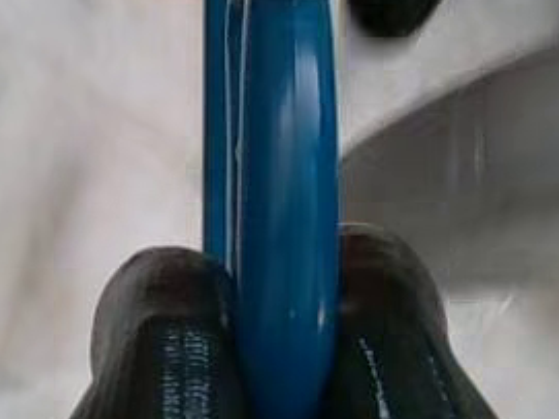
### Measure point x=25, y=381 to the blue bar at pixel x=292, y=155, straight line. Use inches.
30.3 inches

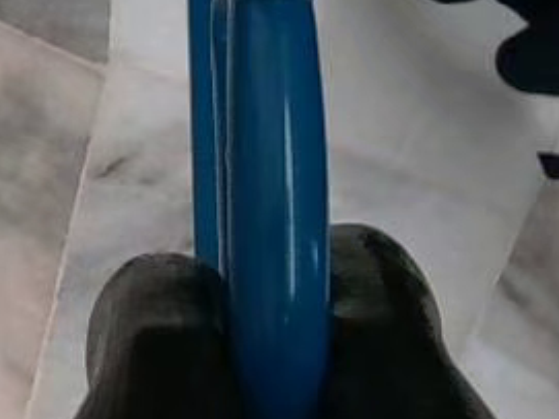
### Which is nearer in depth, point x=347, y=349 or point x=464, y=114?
point x=347, y=349

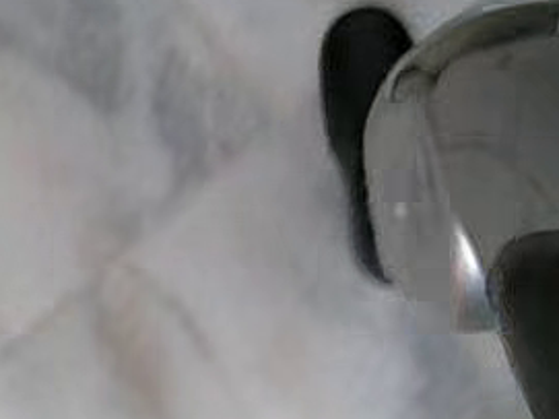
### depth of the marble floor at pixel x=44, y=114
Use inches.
23.4 inches

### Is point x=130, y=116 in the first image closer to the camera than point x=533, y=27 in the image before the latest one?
no

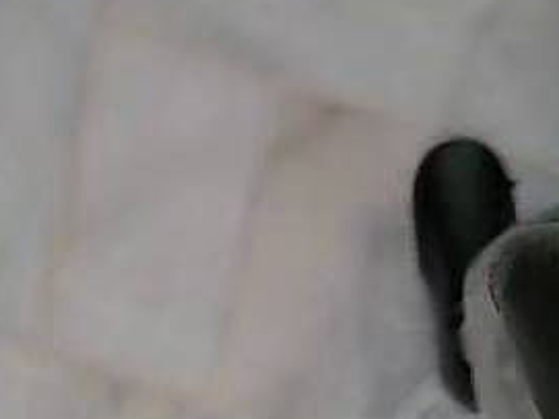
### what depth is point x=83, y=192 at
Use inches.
25.0 inches

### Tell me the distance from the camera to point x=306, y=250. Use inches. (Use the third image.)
24.0 inches

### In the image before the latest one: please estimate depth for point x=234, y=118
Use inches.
23.4 inches

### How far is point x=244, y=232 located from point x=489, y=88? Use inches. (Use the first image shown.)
9.6 inches

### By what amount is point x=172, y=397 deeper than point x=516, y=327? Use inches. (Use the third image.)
20.7 inches

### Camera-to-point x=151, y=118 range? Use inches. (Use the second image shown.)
26.6 inches

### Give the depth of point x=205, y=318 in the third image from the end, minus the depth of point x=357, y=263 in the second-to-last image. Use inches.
-21.2 inches

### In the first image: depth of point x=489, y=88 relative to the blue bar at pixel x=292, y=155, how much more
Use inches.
9.0 inches

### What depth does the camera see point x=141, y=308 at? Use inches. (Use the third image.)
24.3 inches

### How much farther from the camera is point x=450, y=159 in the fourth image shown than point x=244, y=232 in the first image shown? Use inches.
20.8 inches

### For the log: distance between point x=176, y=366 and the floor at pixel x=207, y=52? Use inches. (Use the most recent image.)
9.3 inches

